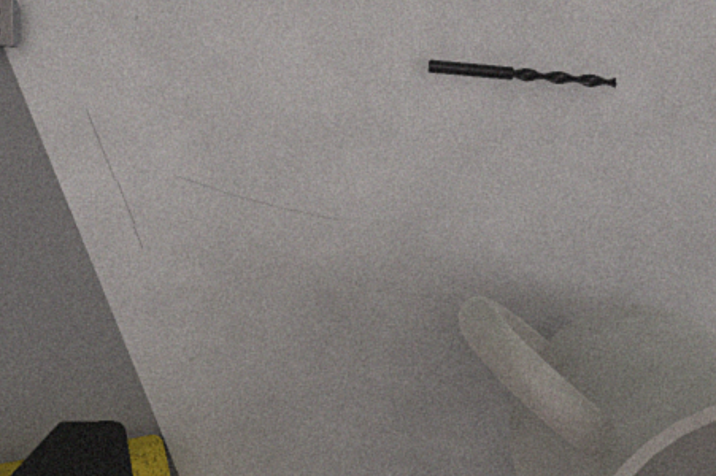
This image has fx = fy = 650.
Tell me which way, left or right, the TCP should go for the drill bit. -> right
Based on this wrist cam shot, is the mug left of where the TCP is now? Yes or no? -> no
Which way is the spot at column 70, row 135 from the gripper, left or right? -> left
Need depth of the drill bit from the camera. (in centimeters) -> 20.0 cm
